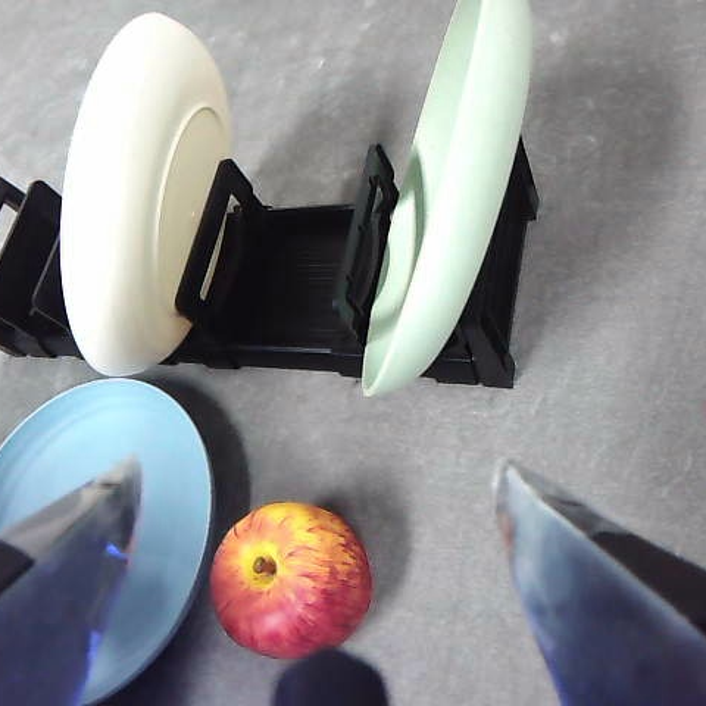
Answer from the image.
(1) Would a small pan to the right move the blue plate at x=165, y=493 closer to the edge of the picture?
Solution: yes
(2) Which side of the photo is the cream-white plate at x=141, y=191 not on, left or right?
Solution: right
